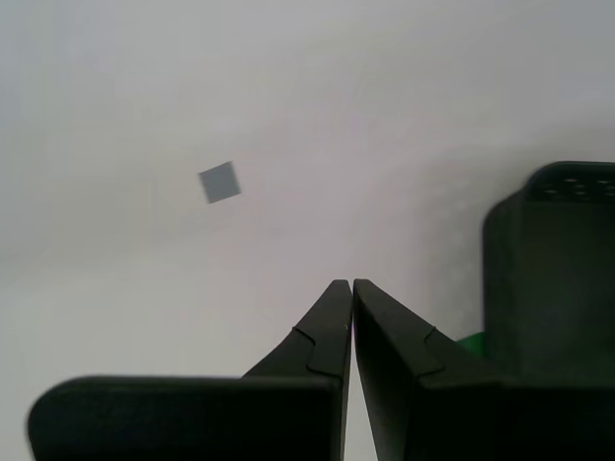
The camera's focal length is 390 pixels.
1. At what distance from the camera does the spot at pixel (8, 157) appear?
around 26.9 centimetres
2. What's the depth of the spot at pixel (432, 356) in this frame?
around 6.2 centimetres
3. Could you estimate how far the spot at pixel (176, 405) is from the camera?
around 3.4 centimetres
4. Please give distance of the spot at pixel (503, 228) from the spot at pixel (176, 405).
around 23.8 centimetres
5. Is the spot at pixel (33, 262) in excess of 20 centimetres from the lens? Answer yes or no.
yes
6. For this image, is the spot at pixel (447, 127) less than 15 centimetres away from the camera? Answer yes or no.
no
